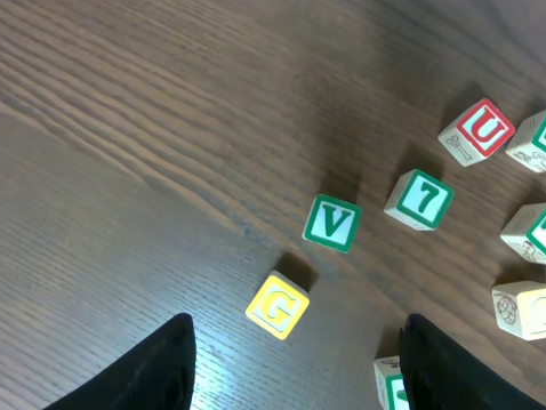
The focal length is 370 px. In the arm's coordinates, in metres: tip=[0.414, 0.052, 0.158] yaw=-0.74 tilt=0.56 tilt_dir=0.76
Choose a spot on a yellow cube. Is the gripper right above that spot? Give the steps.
Yellow cube: pixel (281, 302)
Going straight down, the gripper lands at: (283, 281)
Gap right in the image ~ -0.001 m
Gap up in the image ~ -0.013 m
Image right, in the arm's axes = (cos(yaw), sin(yaw)) = (cos(-0.74), sin(-0.74)) = (0.738, -0.674)
Image up, in the arm's axes = (-sin(yaw), cos(yaw)) = (0.674, 0.738)
Move = gap right * image right + gap up * image up = -0.001 * (0.738, -0.674) + (-0.013) * (0.674, 0.738) = (-0.010, -0.009) m
New position = tip + move = (0.414, 0.052) + (-0.010, -0.009) = (0.404, 0.043) m
Length of the move = sqrt((-0.010)**2 + (-0.009)**2) = 0.013 m
Lined up (within 0.02 m)? 0.013 < 0.02, so yes
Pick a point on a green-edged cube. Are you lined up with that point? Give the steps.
Green-edged cube: pixel (334, 216)
Going straight down, the gripper lands at: (283, 281)
Gap right in the image ~ 0.031 m
Gap up in the image ~ 0.040 m
Image right, in the arm's axes = (cos(yaw), sin(yaw)) = (cos(-0.74), sin(-0.74)) = (0.738, -0.674)
Image up, in the arm's axes = (-sin(yaw), cos(yaw)) = (0.674, 0.738)
Move = gap right * image right + gap up * image up = 0.031 * (0.738, -0.674) + 0.040 * (0.674, 0.738) = (0.050, 0.009) m
New position = tip + move = (0.414, 0.052) + (0.050, 0.009) = (0.464, 0.061) m
Length of the move = sqrt(0.050**2 + 0.009**2) = 0.051 m
Lined up (within 0.02 m)? 0.051 >= 0.02, so no
